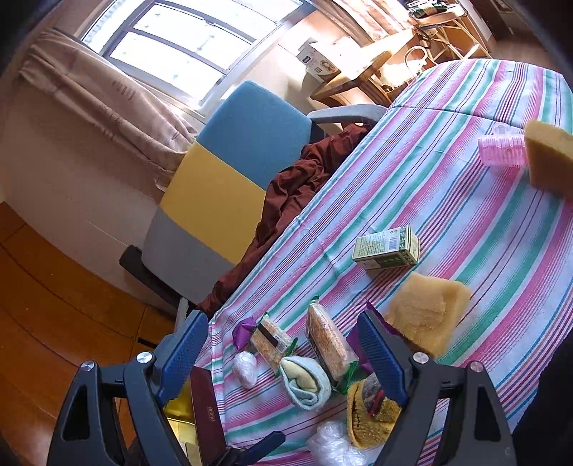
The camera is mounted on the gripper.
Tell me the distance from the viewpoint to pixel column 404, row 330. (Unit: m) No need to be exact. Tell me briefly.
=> The camera is 0.15 metres from pixel column 404, row 330.
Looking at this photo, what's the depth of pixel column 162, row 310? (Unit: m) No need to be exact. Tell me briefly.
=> Maybe 1.53 metres.
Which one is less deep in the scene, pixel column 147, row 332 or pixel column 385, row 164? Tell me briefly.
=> I'd say pixel column 385, row 164.
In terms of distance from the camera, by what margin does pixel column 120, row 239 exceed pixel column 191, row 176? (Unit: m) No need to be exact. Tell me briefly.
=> The gap is 0.29 metres.
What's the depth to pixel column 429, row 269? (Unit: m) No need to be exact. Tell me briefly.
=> Depth: 0.18 metres.
